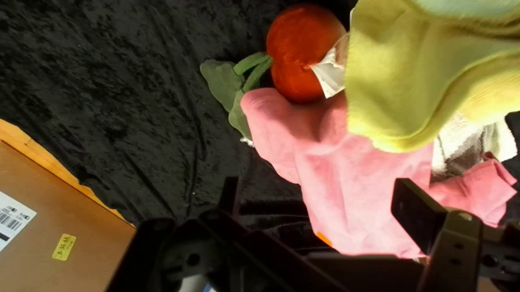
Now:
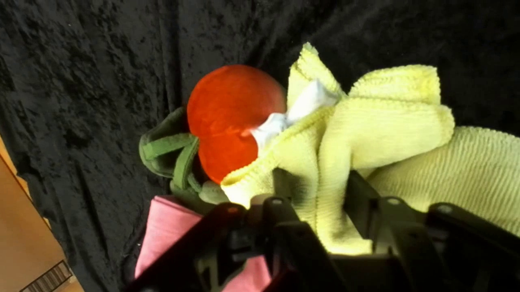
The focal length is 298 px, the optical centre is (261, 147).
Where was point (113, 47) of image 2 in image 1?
[118, 48]
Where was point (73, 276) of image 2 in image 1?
hidden
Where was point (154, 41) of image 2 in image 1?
[147, 30]
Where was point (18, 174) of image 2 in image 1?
[80, 183]
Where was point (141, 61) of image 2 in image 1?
[143, 49]
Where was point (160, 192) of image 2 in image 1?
[195, 141]
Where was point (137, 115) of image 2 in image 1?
[155, 92]
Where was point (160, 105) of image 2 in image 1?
[172, 75]
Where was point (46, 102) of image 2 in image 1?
[81, 114]
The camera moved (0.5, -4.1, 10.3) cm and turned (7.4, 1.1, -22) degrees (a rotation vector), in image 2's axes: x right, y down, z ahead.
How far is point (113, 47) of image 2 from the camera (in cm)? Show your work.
Match in image 1: (118, 48)
Lens distortion: small
Without the rotation = (118, 48) rotated by (-7.4, -1.1, 22) degrees = (156, 43)
Shift in x = 156 − 113 = 43 px
Pixels from centre = 156 − 261 = -105 px
Depth = (focal length × move right − pixels from centre × move ahead) / shift = (298 × 0.5 − (-105) × 10.3) / 43 = (149 − (-1081.5)) / 43 = 1230.5 / 43 = 28.6 cm
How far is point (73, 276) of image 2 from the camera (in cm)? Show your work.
Match in image 1: hidden, so can't triangulate
Depth by eye ≈ 58.1 cm
